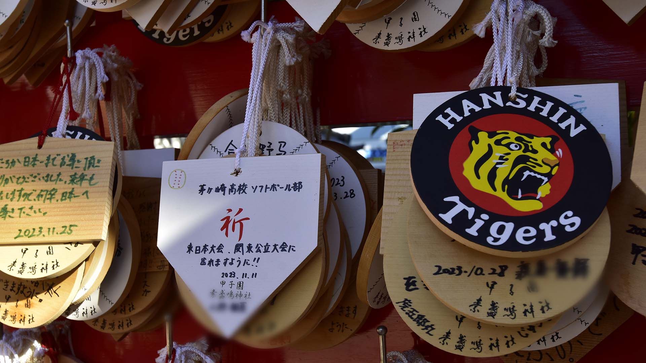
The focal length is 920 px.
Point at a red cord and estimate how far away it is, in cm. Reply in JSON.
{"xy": [58, 98], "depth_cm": 61.1}
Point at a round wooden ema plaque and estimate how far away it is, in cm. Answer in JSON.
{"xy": [511, 171], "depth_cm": 42.4}
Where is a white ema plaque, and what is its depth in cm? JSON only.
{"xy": [240, 229], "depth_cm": 48.0}
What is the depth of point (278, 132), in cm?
52.2
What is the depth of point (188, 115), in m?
0.641
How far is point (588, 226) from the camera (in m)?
0.404
